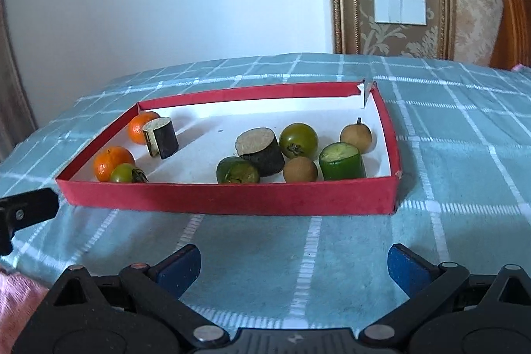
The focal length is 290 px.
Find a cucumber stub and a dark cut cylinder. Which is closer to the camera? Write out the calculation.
Cucumber stub: pixel (342, 162), depth ≈ 20.7 cm
Dark cut cylinder: pixel (163, 137), depth ≈ 27.6 cm
Depths: 20.7 < 27.6
Answer: cucumber stub
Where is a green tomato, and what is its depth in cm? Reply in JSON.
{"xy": [126, 173], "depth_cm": 21.6}
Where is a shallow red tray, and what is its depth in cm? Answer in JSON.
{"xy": [227, 197], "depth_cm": 19.8}
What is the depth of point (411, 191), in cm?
22.0
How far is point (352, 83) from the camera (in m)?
0.330
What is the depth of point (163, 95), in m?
0.474
